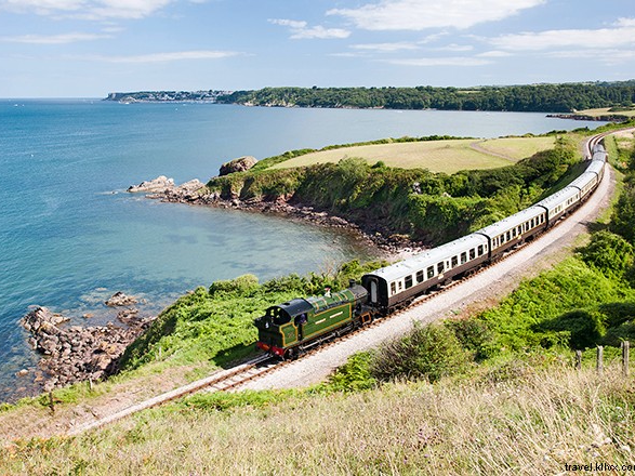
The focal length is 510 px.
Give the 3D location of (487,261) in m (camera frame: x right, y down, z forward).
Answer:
(10.75, 1.47, 32.09)

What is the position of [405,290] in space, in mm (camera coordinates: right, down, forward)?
(4468, 2674, 25929)

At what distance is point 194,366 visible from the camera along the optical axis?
2223 cm

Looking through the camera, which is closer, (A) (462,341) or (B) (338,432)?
(B) (338,432)

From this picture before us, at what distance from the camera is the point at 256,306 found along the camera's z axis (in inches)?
1187

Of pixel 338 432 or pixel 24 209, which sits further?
pixel 24 209

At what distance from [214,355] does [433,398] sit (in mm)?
14808

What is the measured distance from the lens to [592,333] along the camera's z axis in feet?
71.5

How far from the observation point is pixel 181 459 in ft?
31.0

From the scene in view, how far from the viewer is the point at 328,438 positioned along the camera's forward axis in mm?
9295

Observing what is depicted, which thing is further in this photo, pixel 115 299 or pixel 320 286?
pixel 115 299

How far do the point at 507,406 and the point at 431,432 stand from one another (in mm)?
1811

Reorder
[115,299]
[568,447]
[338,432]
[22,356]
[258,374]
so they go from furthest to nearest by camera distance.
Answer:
[115,299]
[22,356]
[258,374]
[338,432]
[568,447]

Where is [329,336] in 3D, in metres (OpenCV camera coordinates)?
(0.55, 4.51, 23.27)

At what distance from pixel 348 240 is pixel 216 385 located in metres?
40.8

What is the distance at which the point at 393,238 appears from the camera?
58.8m

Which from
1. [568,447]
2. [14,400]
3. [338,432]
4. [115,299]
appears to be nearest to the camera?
[568,447]

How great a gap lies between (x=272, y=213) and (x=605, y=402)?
67.6m

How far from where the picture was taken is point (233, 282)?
3547cm

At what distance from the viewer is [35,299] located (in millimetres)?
43470

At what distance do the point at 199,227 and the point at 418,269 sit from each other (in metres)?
45.3

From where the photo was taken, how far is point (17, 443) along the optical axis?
11.8 metres

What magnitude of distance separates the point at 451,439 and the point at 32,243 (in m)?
60.1
